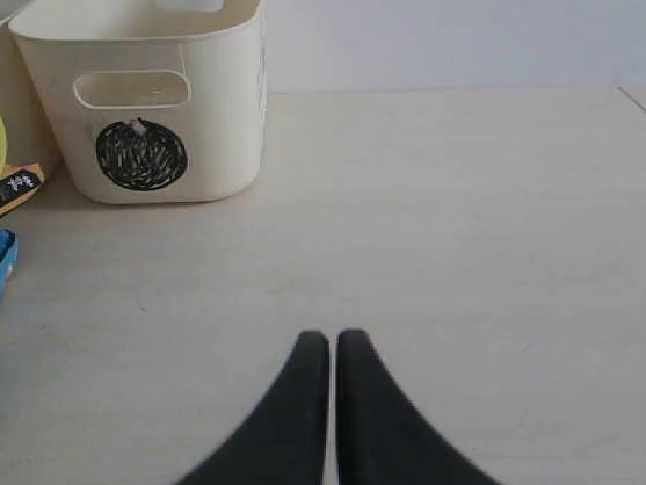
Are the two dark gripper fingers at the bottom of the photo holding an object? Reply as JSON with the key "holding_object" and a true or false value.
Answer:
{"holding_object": false}
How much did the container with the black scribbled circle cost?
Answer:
The photo doesn't show what it cost, so I can't tell.
Who's closer to the camera, the spot at pixel (95, 178) or the spot at pixel (498, 383)?
Answer:
The spot at pixel (498, 383).
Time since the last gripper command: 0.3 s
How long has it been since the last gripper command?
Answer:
It has been 0.3 s since the last gripper command.
Quick one: the spot at pixel (515, 101) nearer the lens than the point near (202, 136)?
Answer:
No.
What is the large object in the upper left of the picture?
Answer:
A cream plastic storage bin
Estimate the distance between the camera and the spot at pixel (404, 412). Report lengths in meters.
Answer:
0.085 metres.
For the log: distance between the spot at pixel (515, 101) and the point near (202, 136), in meters?
Answer:
0.374 metres.
